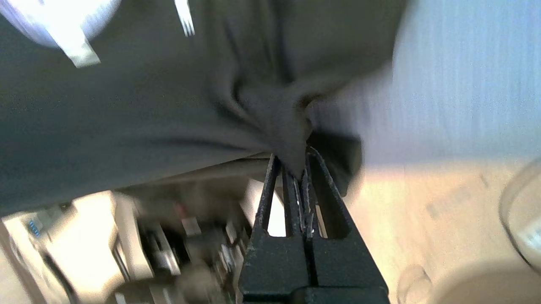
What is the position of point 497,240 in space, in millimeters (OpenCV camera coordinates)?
(586, 224, 705)

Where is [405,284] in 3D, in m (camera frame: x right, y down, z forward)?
(0.413, 0.399, 0.835)

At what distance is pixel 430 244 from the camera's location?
751 mm

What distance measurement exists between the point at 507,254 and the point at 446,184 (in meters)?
0.256

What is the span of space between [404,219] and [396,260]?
15.2 centimetres

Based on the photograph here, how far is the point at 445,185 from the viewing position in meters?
0.691

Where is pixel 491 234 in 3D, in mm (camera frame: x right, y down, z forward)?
(569, 207, 703)

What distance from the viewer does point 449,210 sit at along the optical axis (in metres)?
0.708

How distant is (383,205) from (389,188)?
0.057 m

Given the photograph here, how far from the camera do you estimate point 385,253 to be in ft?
2.693

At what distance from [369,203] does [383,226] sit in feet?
0.268

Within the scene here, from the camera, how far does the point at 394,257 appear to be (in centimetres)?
81.5

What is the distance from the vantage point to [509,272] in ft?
2.376

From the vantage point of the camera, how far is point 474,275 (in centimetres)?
75.3

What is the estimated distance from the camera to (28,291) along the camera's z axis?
3.904ft

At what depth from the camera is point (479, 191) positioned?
67.6 centimetres

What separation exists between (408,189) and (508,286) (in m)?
0.387

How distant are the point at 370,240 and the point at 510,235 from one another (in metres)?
0.343
